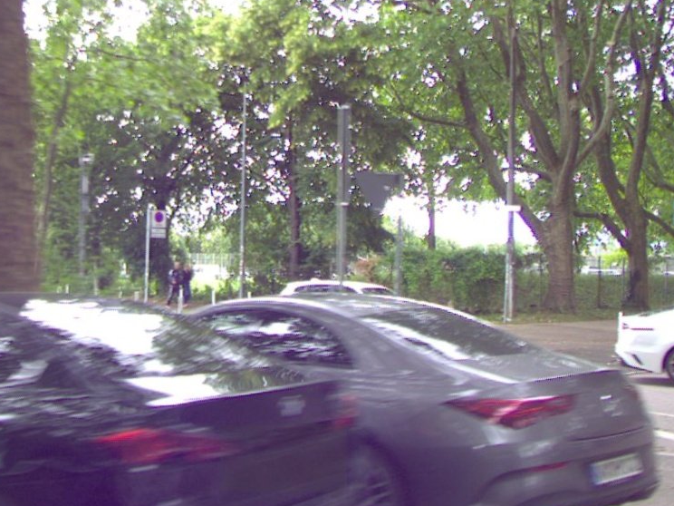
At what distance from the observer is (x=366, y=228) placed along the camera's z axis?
3202cm

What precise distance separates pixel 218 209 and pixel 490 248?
10701mm

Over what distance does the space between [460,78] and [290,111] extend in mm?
8051

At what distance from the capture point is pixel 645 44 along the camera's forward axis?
47.7 meters

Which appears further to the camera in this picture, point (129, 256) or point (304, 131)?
point (129, 256)

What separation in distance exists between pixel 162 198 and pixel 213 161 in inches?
121

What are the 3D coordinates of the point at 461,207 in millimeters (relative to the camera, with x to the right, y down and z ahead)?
(5469, -1991, 43457)

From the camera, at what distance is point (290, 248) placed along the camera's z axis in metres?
35.0

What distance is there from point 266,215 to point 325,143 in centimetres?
555

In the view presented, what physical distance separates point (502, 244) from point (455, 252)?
2.44 m

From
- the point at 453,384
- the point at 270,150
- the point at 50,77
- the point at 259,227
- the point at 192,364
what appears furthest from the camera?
the point at 259,227

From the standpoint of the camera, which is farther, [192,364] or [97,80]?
[97,80]

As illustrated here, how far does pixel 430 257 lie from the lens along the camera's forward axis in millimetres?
30939

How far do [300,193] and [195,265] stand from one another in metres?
6.10

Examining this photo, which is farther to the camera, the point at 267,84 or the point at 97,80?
the point at 267,84

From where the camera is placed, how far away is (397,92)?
134 ft

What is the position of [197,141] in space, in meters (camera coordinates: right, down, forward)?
(-5.46, -4.25, 35.27)

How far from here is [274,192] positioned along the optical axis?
36.9 meters

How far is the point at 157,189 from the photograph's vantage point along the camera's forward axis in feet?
127

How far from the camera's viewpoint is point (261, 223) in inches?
1496

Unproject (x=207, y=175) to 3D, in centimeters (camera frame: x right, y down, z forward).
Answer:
(-539, -312, 3735)

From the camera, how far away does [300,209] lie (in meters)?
37.9

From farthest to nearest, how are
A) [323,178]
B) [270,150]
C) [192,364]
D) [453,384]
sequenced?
1. [323,178]
2. [270,150]
3. [453,384]
4. [192,364]
